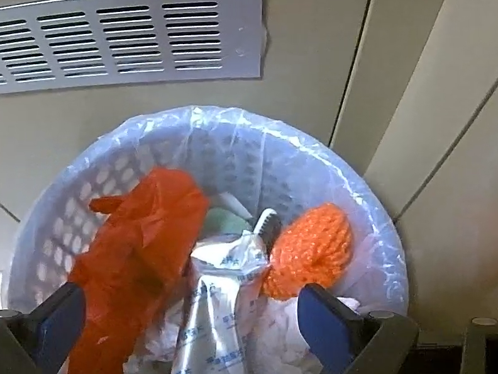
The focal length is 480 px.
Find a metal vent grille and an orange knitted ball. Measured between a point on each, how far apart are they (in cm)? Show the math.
Metal vent grille: pixel (92, 45), depth: about 27.1 cm
Orange knitted ball: pixel (312, 247), depth: about 28.3 cm
Difference across the image: about 18.0 cm
Depth difference = 28.3 - 27.1 = 1.2 cm
Distance = sqrt(difference across the image^2 + depth difference^2) = sqrt(18.0^2 + 1.2^2) = 18.0 cm
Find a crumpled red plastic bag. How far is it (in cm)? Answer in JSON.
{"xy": [136, 247], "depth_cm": 28.9}
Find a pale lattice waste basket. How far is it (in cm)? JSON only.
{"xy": [211, 115], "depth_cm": 31.0}
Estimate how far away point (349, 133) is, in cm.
34.2
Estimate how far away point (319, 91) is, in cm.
30.1
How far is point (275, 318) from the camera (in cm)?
27.7
